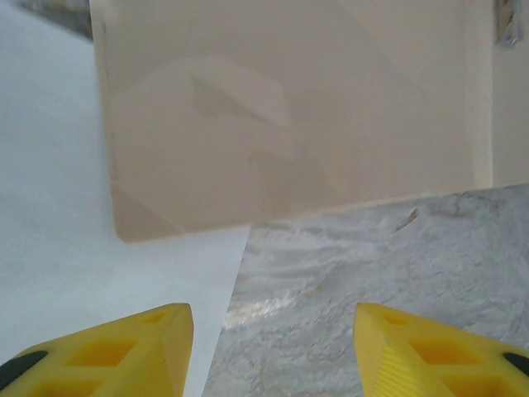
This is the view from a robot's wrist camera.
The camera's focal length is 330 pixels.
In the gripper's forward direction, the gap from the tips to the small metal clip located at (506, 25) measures 211 millimetres.
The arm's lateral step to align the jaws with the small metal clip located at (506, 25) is 177 millimetres to the right.
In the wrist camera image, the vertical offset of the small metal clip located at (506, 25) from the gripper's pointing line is 86 millimetres up.
